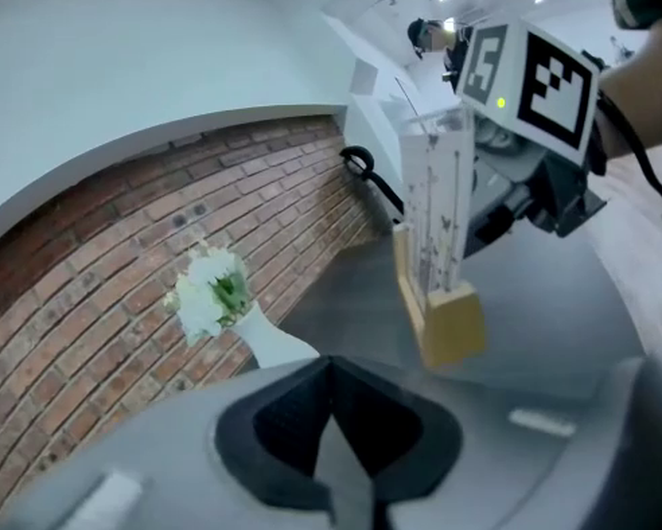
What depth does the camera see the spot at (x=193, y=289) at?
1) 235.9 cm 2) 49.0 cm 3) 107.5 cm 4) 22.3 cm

4) 22.3 cm

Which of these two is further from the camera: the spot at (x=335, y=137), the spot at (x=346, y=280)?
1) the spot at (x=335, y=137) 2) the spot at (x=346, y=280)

1) the spot at (x=335, y=137)

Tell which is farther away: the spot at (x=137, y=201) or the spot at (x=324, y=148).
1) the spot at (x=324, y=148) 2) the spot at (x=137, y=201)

1) the spot at (x=324, y=148)

